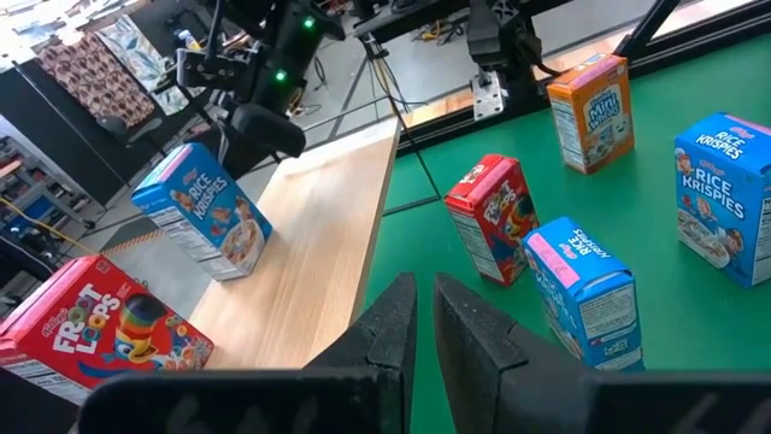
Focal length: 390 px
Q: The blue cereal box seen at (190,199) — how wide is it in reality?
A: approximately 7.9 centimetres
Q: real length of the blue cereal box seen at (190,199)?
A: approximately 12.6 centimetres
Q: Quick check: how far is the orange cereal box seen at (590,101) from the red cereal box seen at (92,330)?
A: approximately 50.5 centimetres
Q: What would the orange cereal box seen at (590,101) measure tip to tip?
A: approximately 12.7 centimetres
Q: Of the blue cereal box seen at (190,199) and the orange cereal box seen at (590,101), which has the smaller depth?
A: the blue cereal box
